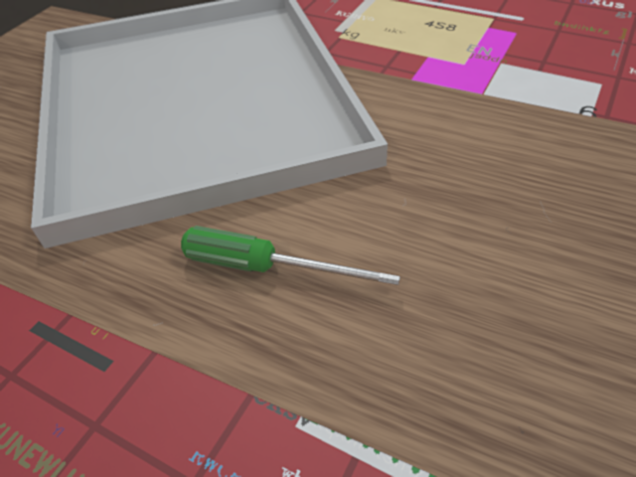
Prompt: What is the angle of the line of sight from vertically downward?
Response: 42 degrees

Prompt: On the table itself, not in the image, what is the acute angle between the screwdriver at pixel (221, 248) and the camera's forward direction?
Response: 71 degrees

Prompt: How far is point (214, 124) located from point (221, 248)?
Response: 12.9 cm

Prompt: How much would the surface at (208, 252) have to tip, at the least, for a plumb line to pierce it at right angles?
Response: 53 degrees

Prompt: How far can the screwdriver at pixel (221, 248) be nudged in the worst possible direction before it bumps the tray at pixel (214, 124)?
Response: 2.5 cm

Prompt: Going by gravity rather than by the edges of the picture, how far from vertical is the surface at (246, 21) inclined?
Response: 90 degrees

